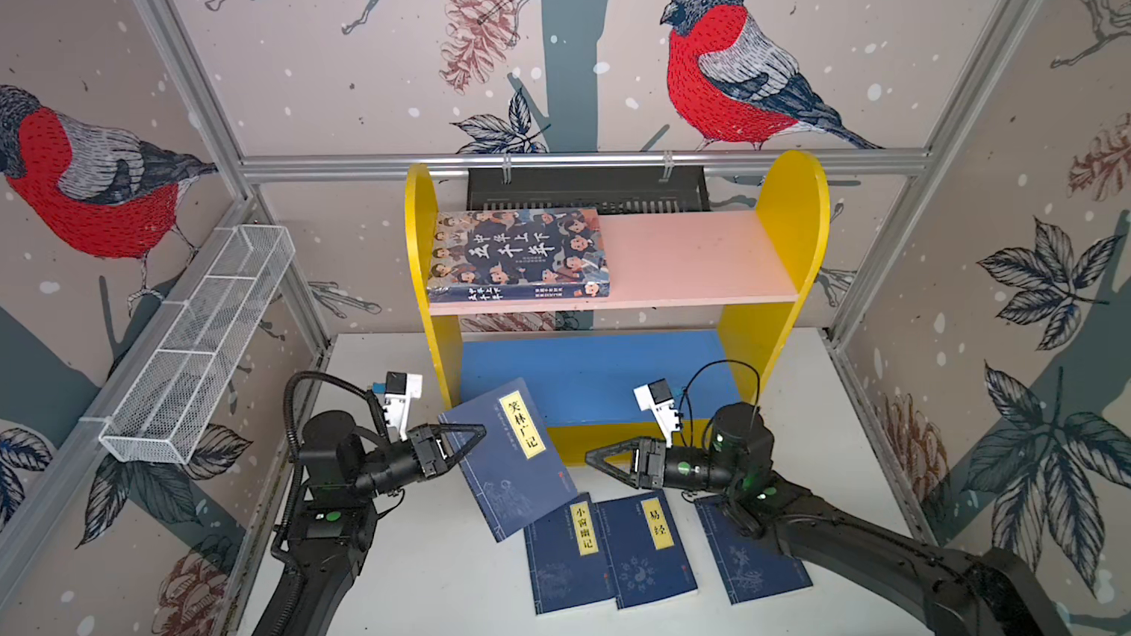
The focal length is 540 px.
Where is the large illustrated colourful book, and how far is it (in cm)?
(493, 254), 72.9 cm
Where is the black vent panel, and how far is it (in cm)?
(664, 192), 95.3 cm
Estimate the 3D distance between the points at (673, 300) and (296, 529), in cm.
52.7
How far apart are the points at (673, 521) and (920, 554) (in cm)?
46.0
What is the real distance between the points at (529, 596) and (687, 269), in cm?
55.5
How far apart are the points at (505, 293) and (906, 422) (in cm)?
82.7
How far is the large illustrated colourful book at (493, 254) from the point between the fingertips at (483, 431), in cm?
23.8
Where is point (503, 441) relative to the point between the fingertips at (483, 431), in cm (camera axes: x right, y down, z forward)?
2.7, 1.5, 0.8
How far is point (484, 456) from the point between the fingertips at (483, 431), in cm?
3.5
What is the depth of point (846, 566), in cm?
68.7
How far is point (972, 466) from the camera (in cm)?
86.6
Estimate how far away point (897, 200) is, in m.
1.005
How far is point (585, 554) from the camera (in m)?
0.891
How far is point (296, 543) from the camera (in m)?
0.567
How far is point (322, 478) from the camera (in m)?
0.599
